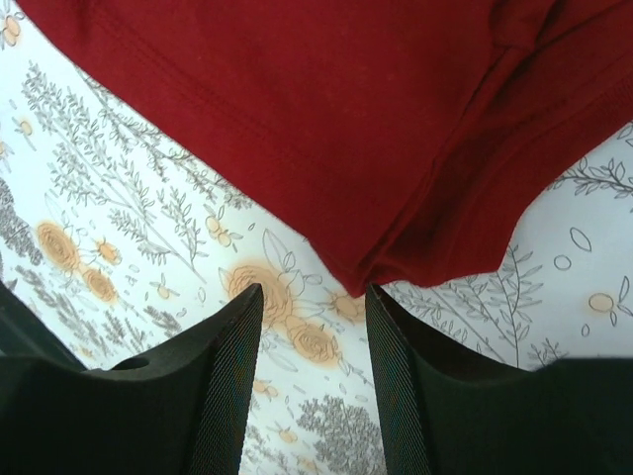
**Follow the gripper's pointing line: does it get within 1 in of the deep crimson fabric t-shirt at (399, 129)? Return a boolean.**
False

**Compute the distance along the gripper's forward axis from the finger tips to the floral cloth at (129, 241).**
3.1 in.

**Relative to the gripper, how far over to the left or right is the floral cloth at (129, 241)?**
4.7 in left.

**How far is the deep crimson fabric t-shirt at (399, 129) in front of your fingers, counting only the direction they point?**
1.4 in.

